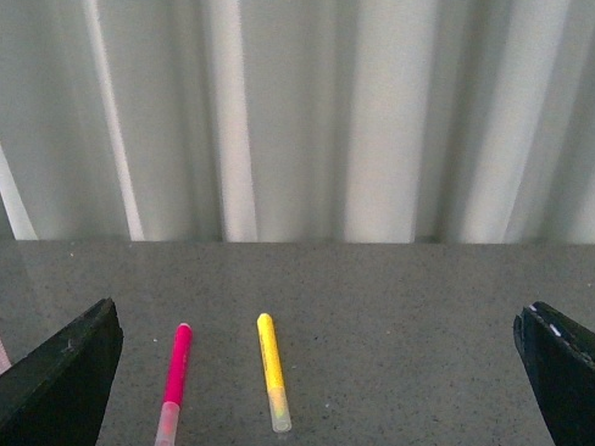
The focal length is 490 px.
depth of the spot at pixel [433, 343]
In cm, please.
about 49.1 cm

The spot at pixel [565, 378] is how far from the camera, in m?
about 0.088 m

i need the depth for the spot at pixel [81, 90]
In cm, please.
about 58.6 cm

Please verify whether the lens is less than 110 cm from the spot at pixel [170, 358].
yes

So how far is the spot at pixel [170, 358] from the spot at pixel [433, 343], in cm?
about 25.9 cm

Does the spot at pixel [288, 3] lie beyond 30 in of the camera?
no

